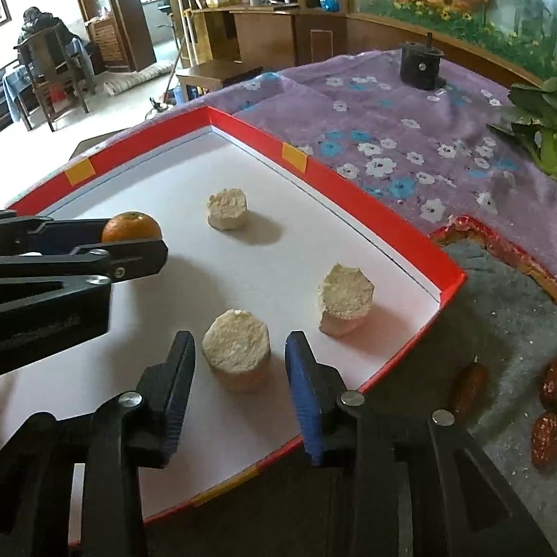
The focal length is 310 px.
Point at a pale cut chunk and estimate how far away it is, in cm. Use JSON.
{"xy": [227, 213], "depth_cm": 17.8}
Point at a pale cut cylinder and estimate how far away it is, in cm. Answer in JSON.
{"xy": [236, 346], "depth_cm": 11.1}
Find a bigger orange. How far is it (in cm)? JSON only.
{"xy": [131, 225], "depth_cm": 15.5}
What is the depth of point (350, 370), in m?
0.125
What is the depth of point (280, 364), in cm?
13.2
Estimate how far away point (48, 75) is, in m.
1.985
